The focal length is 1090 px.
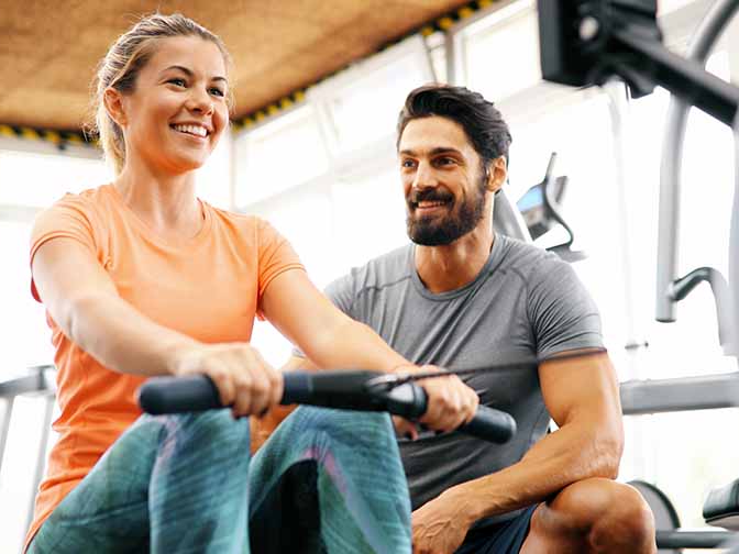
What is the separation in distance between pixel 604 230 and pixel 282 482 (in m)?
3.66

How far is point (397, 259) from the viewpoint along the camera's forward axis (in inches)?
83.4

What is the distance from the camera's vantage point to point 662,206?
1509 mm

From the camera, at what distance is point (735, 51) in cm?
403

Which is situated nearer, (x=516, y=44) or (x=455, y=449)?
(x=455, y=449)

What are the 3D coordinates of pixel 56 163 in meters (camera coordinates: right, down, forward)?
(-2.09, -0.76, 7.29)

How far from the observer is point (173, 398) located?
896mm

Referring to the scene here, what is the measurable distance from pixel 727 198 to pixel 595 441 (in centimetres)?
251

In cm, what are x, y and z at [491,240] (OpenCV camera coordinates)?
(23, -7, 208)

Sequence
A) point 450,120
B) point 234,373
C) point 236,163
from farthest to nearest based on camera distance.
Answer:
point 236,163
point 450,120
point 234,373

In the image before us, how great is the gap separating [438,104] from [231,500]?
1.27 m

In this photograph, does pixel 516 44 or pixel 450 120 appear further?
pixel 516 44

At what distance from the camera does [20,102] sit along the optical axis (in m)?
6.79

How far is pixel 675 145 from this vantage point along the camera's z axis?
1.46 m

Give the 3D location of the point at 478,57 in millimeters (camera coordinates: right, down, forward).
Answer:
(579, -1161, 5789)

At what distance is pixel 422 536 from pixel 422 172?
31.2 inches

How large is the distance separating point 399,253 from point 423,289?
15cm

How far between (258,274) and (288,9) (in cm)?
431

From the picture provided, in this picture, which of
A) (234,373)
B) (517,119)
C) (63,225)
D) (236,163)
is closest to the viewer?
(234,373)

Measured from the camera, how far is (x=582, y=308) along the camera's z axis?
73.2 inches

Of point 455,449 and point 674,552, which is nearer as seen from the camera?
point 455,449

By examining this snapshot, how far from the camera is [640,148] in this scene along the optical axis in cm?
447

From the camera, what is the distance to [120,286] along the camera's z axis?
1405 millimetres
